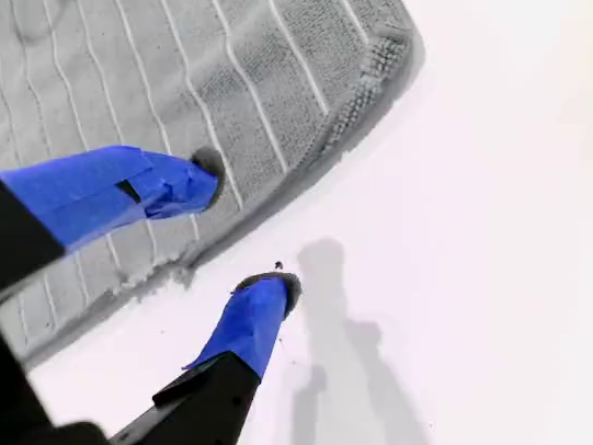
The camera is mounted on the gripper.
From where the picture was taken, the point at (475,49) is about 160 mm away.
The nearer to the camera, of the point at (168,92) and the point at (480,6), is the point at (480,6).
Measured from the camera, the point at (516,61) is 152 mm away.
Looking through the camera, the point at (526,80) is about 150 mm away.
Taking depth into account, the point at (168,92) and the point at (516,61) are 146 mm apart.
